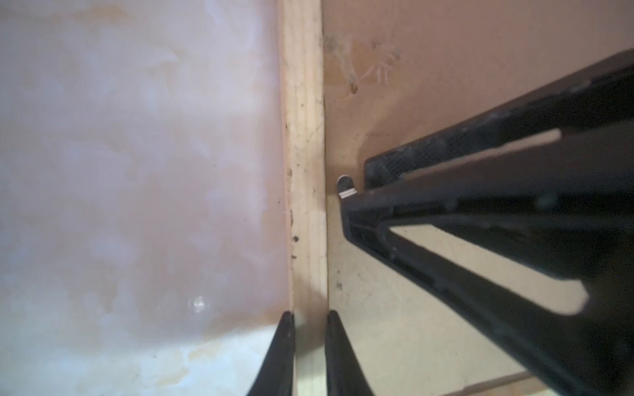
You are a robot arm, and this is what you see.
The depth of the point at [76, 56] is 3.2 inches.
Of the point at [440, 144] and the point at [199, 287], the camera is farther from the point at [199, 287].
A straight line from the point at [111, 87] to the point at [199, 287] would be 3.3 inches long.
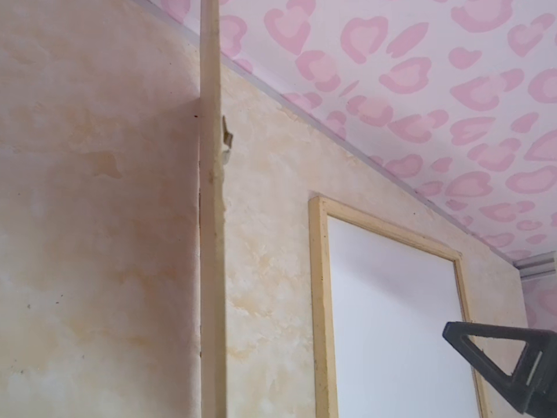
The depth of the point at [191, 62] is 19.9 inches.
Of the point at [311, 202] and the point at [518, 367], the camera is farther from the point at [311, 202].
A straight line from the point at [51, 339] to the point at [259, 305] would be 8.7 inches long.
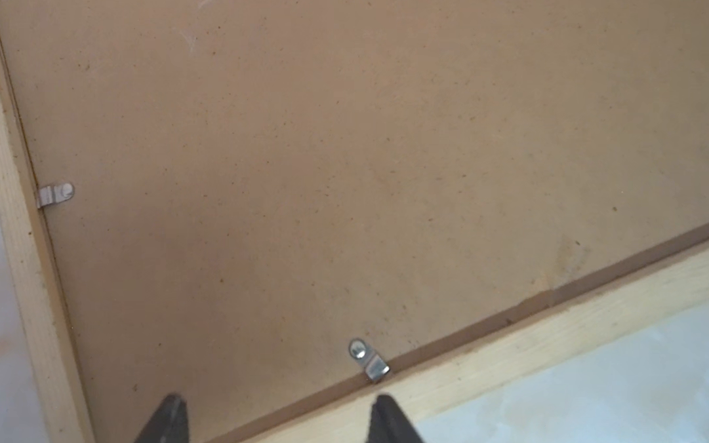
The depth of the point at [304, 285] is 7.3 inches.
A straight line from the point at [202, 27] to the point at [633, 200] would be 7.6 inches long.
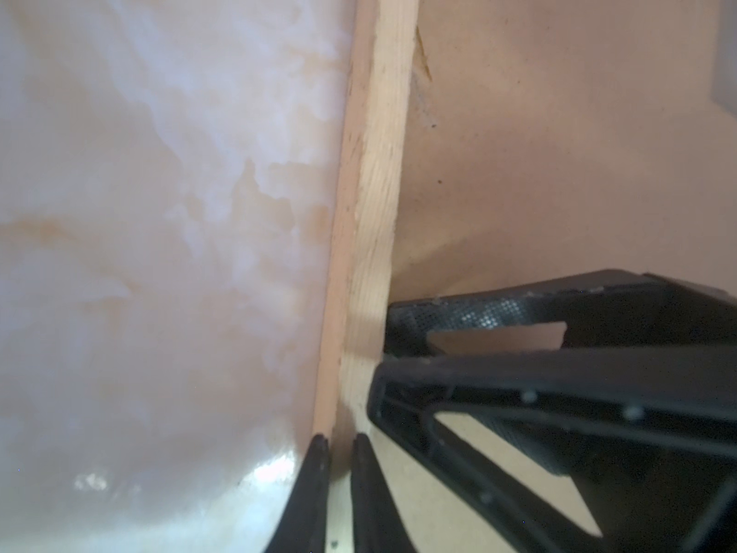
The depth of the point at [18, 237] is 2.8 inches.
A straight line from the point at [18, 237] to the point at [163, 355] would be 1.8 inches long.
